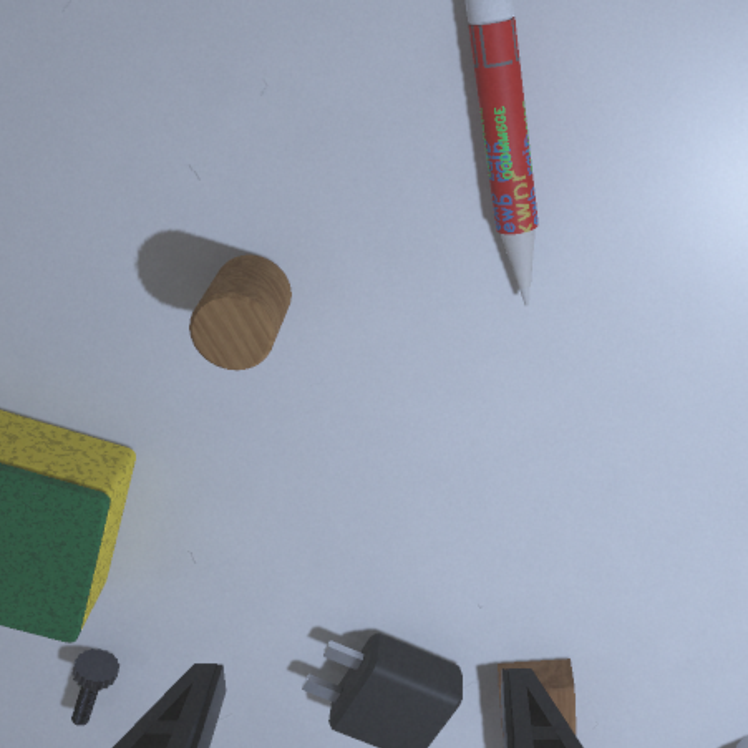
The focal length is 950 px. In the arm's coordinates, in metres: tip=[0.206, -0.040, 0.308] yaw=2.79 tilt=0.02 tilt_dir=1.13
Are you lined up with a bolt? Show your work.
Bolt: pixel (92, 679)
Going straight down, the gripper lands at: (416, 236)
Error right in the picture ≈ -0.138 m
Error up in the picture ≈ -0.195 m
Picture right, in the arm's axes = (cos(yaw), sin(yaw)) = (cos(2.79), sin(2.79)) = (-0.939, 0.344)
Picture up, in the arm's axes = (-sin(yaw), cos(yaw)) = (-0.344, -0.939)
Move = error right · picture right + error up · picture up = -0.138 · (-0.939, 0.344) + (-0.195) · (-0.344, -0.939) = (0.197, 0.136) m
Target = tip + move = (0.206, -0.040) + (0.197, 0.136) = (0.403, 0.096) m
Length of the move = √(0.197² + 0.136²) = 0.239 m
Lined up (within 0.02 m)? 0.239 ≥ 0.02, so no
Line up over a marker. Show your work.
Marker: pixel (505, 131)
Going straight down, the gripper lands at: (416, 236)
Error right in the picture ≈ 0.029 m
Error up in the picture ≈ 0.040 m
Picture right, in the arm's axes = (cos(yaw), sin(yaw)) = (cos(2.79), sin(2.79)) = (-0.939, 0.344)
Picture up, in the arm's axes = (-sin(yaw), cos(yaw)) = (-0.344, -0.939)
Move = error right · picture right + error up · picture up = 0.029 · (-0.939, 0.344) + 0.040 · (-0.344, -0.939) = (-0.041, -0.028) m
Target = tip + move = (0.206, -0.040) + (-0.041, -0.028) = (0.165, -0.068) m
Length of the move = √((-0.041)² + (-0.028)²) = 0.050 m
Lined up before moving (within 0.02 m)? 0.050 ≥ 0.02, so no
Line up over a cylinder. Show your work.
Cylinder: pixel (241, 312)
Going straight down, the gripper lands at: (416, 236)
Error right in the picture ≈ -0.055 m
Error up in the picture ≈ -0.014 m
Picture right, in the arm's axes = (cos(yaw), sin(yaw)) = (cos(2.79), sin(2.79)) = (-0.939, 0.344)
Picture up, in the arm's axes = (-sin(yaw), cos(yaw)) = (-0.344, -0.939)
Move = error right · picture right + error up · picture up = -0.055 · (-0.939, 0.344) + (-0.014) · (-0.344, -0.939) = (0.056, -0.006) m
Target = tip + move = (0.206, -0.040) + (0.056, -0.006) = (0.262, -0.046) m
Length of the move = √(0.056² + (-0.006)²) = 0.056 m
Lined up before moving (within 0.02 m)? 0.056 ≥ 0.02, so no
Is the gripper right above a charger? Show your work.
Charger: pixel (390, 695)
Going straight down, the gripper lands at: (416, 236)
Error right in the picture ≈ -0.009 m
Error up in the picture ≈ -0.195 m
Picture right, in the arm's axes = (cos(yaw), sin(yaw)) = (cos(2.79), sin(2.79)) = (-0.939, 0.344)
Picture up, in the arm's axes = (-sin(yaw), cos(yaw)) = (-0.344, -0.939)
Move = error right · picture right + error up · picture up = -0.009 · (-0.939, 0.344) + (-0.195) · (-0.344, -0.939) = (0.076, 0.180) m
Target = tip + move = (0.206, -0.040) + (0.076, 0.180) = (0.282, 0.140) m
Length of the move = √(0.076² + 0.180²) = 0.195 m
Lined up (within 0.02 m)? 0.195 ≥ 0.02, so no
